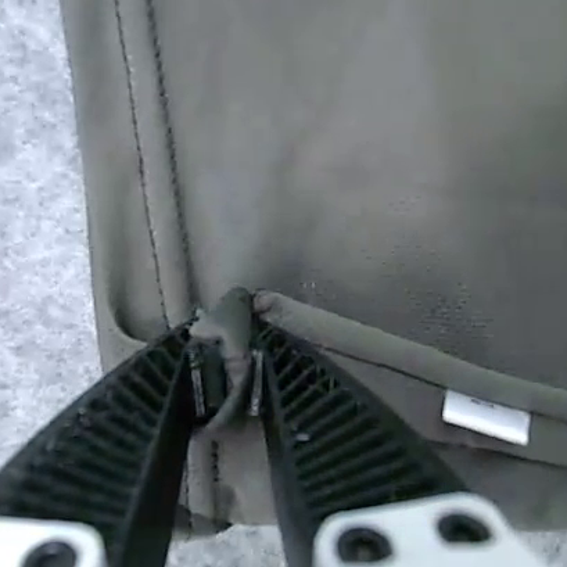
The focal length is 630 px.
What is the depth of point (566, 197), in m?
0.13
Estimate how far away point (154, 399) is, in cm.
10.2
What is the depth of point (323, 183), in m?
0.13
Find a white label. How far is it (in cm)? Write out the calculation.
Position in the image: (487, 417)
Endpoints: (443, 406), (528, 430)
Apparent span = sqrt((528 - 443)^2 + (430 - 406)^2) = 88 px
Physical span ≈ 1.8 cm
Distance from the camera = focal length * physical span / apparent span = 630 * 1.8 / 88 = 12.9 cm
